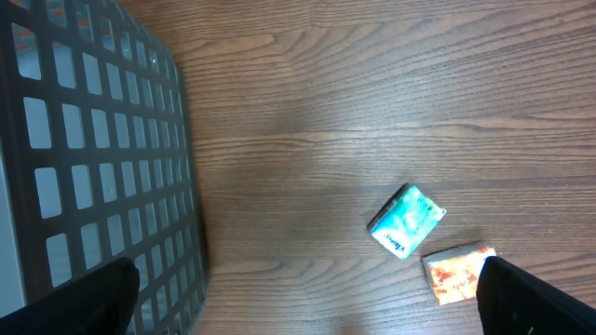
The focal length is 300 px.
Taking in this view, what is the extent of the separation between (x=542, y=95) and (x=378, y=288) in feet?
0.962

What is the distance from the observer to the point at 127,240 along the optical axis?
205mm

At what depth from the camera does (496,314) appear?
0.264 ft

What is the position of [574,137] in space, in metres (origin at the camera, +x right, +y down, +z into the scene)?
(0.309, -0.035, 0.336)

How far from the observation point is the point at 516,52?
1.104 feet

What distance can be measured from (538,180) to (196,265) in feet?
1.317

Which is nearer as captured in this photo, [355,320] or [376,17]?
[376,17]

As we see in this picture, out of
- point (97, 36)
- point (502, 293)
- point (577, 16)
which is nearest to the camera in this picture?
point (502, 293)

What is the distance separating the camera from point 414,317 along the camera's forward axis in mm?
372

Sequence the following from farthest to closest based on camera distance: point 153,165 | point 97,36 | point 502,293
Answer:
point 153,165 > point 97,36 > point 502,293

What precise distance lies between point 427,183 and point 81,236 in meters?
0.334

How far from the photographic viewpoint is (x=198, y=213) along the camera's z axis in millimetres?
379

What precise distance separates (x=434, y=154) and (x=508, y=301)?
303 millimetres

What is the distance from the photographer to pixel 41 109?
146mm

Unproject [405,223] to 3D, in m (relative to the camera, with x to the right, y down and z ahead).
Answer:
(0.118, 0.061, 0.336)

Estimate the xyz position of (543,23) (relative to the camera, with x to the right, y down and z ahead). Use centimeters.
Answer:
(27.0, -16.0, 33.1)

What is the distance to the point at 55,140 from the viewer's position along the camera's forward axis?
0.498ft

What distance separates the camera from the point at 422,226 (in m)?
0.334

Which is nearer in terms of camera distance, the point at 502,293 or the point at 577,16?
the point at 502,293

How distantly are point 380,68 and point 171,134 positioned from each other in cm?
24.4

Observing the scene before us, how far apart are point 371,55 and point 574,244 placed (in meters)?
0.320

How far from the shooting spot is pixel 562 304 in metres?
0.066
